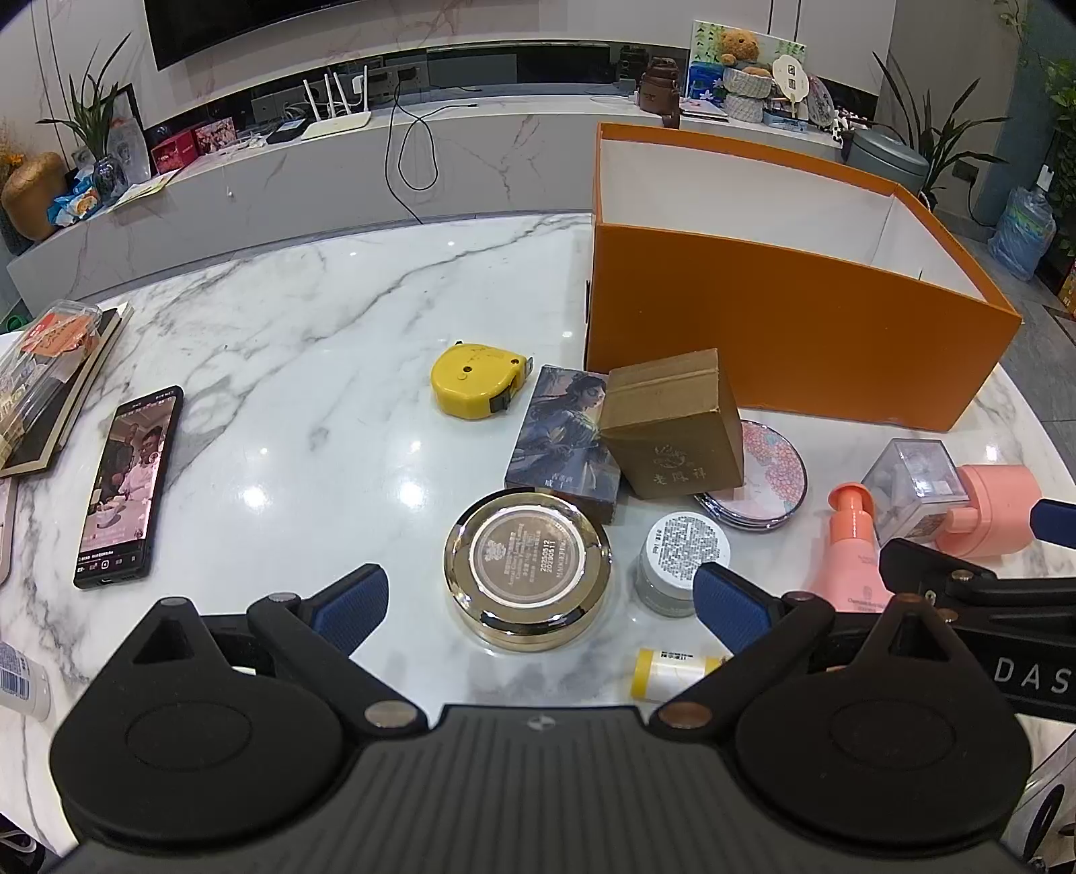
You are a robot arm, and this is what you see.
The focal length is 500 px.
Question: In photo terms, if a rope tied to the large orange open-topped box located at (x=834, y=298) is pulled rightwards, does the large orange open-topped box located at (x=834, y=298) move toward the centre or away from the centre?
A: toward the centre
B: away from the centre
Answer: B

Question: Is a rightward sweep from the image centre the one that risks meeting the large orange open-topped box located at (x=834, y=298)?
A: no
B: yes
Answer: B

